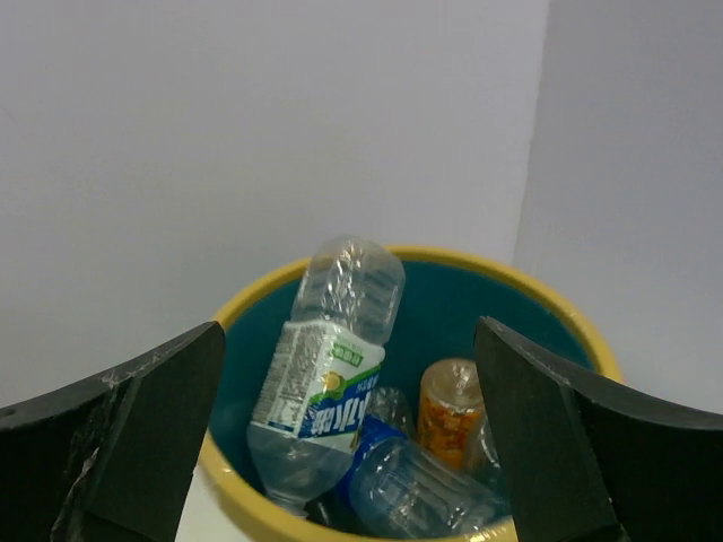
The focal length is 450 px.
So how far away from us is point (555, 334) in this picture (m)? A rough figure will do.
Roughly 0.29 metres.

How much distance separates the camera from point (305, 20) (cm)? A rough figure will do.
Its depth is about 40 centimetres.

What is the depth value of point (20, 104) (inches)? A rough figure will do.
I'd say 13 inches.

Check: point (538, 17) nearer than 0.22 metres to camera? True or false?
False.

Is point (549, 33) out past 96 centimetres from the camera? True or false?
False.

